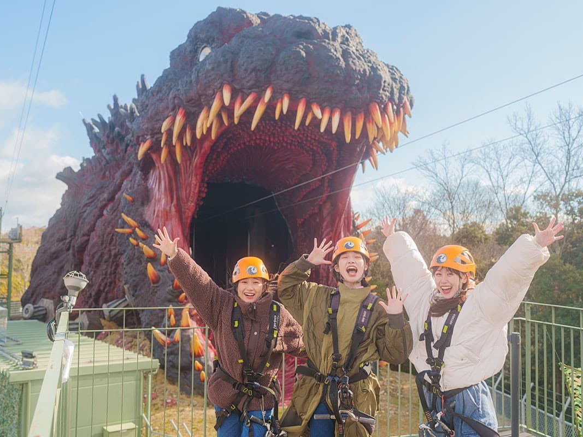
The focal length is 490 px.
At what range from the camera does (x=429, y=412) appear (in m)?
2.45

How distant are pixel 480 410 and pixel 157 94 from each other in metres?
5.11

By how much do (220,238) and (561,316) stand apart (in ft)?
23.8

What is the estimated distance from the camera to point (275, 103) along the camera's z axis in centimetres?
531

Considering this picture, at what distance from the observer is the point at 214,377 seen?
266 cm

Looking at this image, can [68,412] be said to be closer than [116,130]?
Yes

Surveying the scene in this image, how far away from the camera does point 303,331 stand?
8.79ft

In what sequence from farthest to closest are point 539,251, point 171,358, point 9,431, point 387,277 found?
point 387,277 > point 171,358 > point 9,431 > point 539,251

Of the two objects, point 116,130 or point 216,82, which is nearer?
point 216,82

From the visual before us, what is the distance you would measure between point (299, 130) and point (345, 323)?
13.6 ft

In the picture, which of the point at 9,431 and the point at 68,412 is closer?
the point at 68,412

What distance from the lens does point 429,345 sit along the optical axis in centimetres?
244

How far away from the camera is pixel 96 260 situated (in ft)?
22.6

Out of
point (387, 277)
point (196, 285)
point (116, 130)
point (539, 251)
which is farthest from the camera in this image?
point (387, 277)

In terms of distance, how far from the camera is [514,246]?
2252 mm

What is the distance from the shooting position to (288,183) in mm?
7415

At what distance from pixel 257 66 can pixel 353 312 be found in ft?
11.1

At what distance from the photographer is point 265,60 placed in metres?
5.12

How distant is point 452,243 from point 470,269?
1590 cm

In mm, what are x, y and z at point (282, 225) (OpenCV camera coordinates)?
(-167, 130, 8600)

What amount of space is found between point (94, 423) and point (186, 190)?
279cm

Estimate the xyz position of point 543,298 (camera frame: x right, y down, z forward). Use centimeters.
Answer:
(559, 177, 1091)

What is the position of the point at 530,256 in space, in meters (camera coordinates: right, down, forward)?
(1.06, 0.17, 2.18)
